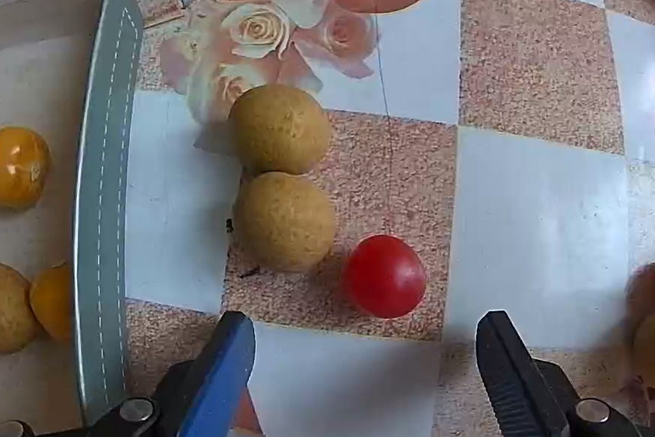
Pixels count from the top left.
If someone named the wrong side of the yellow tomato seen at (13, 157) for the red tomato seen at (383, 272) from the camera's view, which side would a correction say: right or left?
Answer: Right.
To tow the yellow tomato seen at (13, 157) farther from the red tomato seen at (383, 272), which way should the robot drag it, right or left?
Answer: Left.
